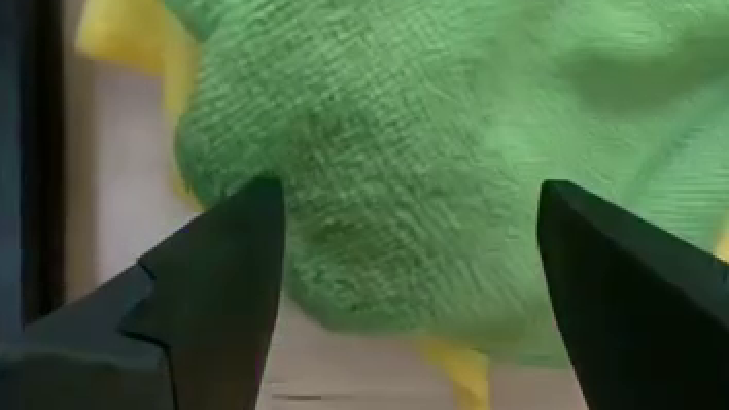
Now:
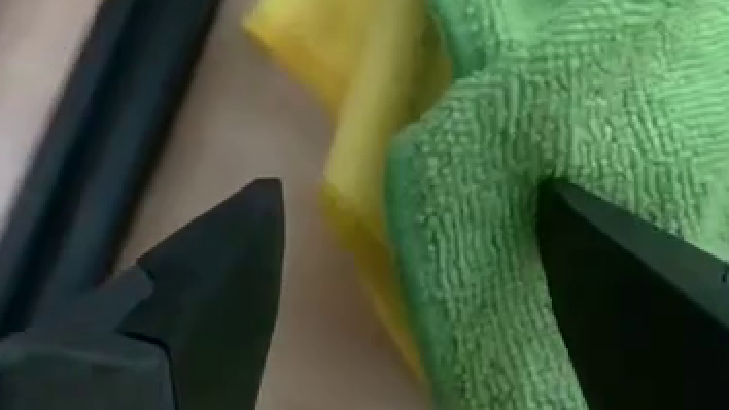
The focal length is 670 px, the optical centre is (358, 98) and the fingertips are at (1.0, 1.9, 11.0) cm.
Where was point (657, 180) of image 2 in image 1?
[436, 68]
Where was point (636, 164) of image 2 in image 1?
[410, 60]
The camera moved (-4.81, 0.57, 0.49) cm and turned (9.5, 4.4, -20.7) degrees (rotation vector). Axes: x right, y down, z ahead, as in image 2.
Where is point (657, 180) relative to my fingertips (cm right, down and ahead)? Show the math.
In image 1: (436, 68)
Lens distortion: small
Corrected for the turn = (436, 68) rotated by (-9.5, -4.4, 20.7) degrees = (371, 197)
Shift in x = 371 - 657 = -286 px
Pixels from centre = 371 - 358 = 13 px
Depth = (focal length * move right - pixels from centre * move ahead) / shift = (670 * (-4.81) - 13 * 0.49) / (-286) = (-3222.7 - 6.37) / (-286) = -3229.07 / (-286) = 11.3 cm
Right of the camera = (x - centre x) * depth / focal length = (657 - 358) * 11.3 / 670 = 5.0 cm
Down from the camera = (y - centre y) * depth / focal length = (180 - 98) * 11.3 / 670 = 1.4 cm
Offset = (right, down, depth) - fingertips = (5.0, 1.4, 11.3) - (1.0, 1.9, 11.0) = (4.0, -0.5, 0.3) cm
Between the fingers? maybe
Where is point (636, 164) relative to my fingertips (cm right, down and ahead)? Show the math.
In image 1: (410, 60)
Lens distortion: small
Corrected for the turn = (410, 60) rotated by (-9.5, -4.4, 20.7) degrees = (350, 181)
Shift in x = 350 - 636 = -286 px
Pixels from centre = 350 - 358 = -8 px
Depth = (focal length * move right - pixels from centre * move ahead) / shift = (670 * (-4.81) - (-8) * 0.49) / (-286) = (-3222.7 - (-3.92)) / (-286) = -3218.78 / (-286) = 11.3 cm
Right of the camera = (x - centre x) * depth / focal length = (636 - 358) * 11.3 / 670 = 4.7 cm
Down from the camera = (y - centre y) * depth / focal length = (164 - 98) * 11.3 / 670 = 1.1 cm
Offset = (right, down, depth) - fingertips = (4.7, 1.1, 11.3) - (1.0, 1.9, 11.0) = (3.7, -0.8, 0.3) cm
Between the fingers? maybe
